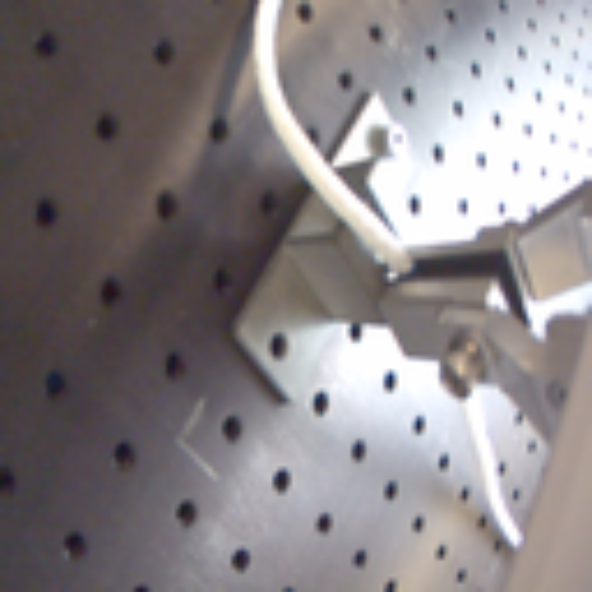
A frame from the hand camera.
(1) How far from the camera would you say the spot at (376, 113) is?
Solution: approx. 0.176m
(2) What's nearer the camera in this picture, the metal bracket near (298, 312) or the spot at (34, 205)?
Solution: the spot at (34, 205)
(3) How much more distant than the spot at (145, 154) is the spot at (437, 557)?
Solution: approx. 0.089m
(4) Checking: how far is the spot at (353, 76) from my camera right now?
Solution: approx. 0.175m
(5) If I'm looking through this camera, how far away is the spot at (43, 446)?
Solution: approx. 0.117m
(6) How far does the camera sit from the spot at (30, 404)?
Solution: approx. 0.115m
